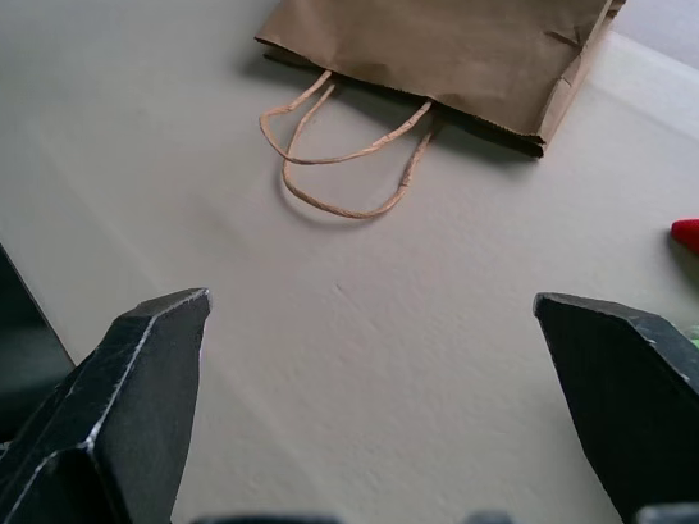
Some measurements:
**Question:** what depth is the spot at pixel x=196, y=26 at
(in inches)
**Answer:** 12.9

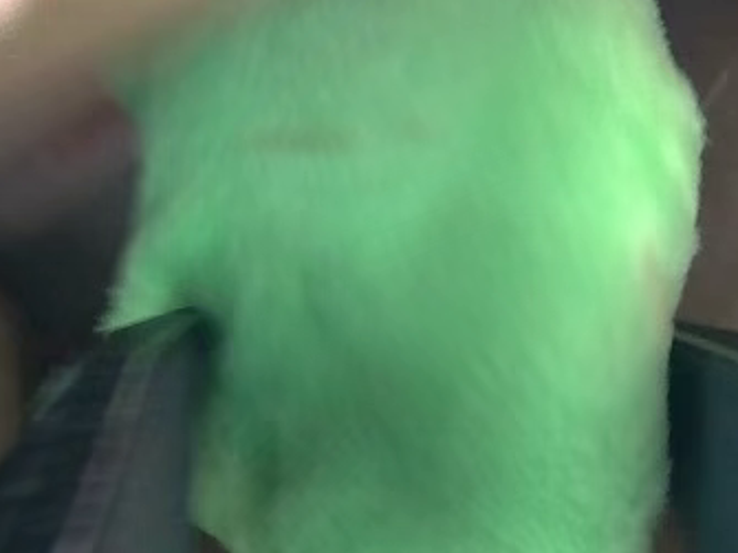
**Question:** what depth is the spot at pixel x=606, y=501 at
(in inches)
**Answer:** 3.3

